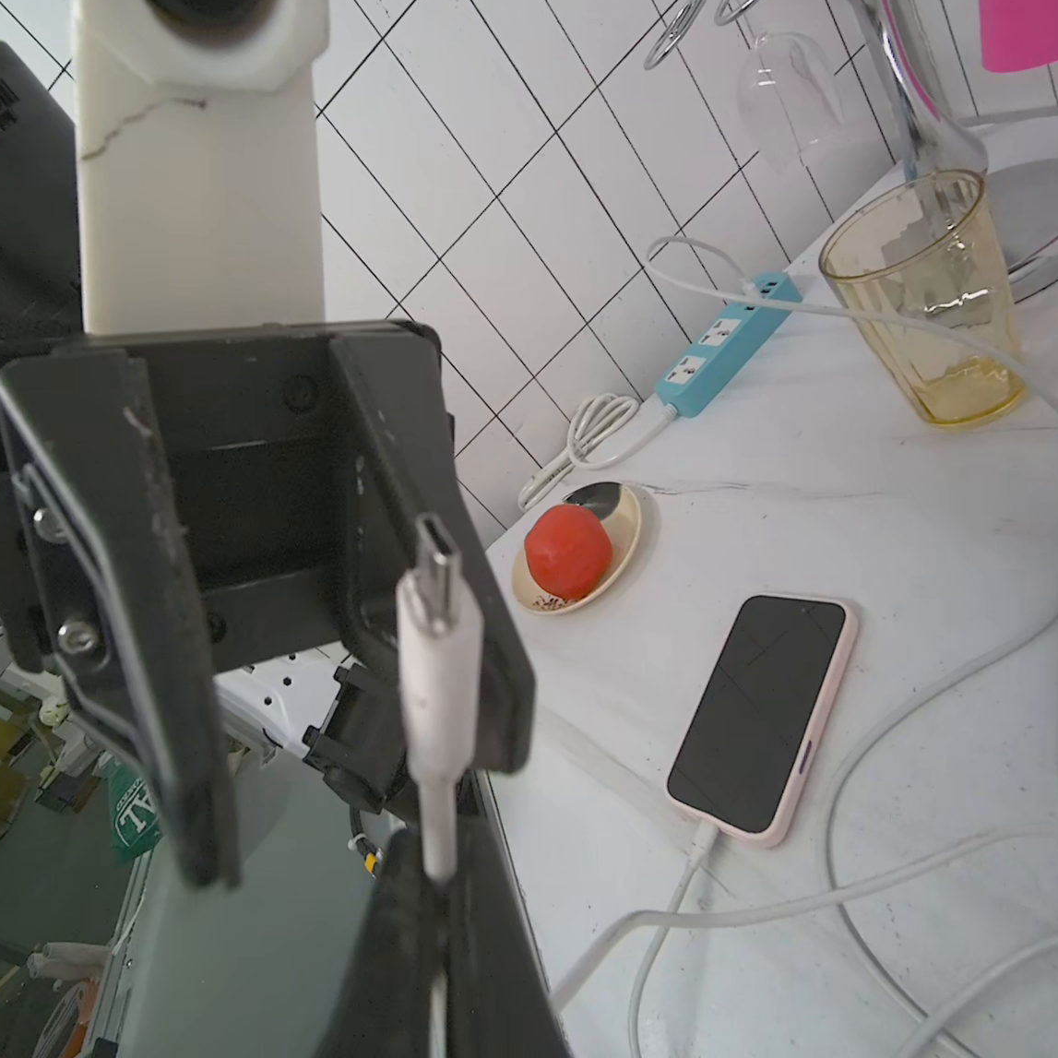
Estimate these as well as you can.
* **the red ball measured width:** 7.6 cm
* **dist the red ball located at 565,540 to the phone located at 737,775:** 23.6 cm
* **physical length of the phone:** 14.7 cm
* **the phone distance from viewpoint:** 37.3 cm
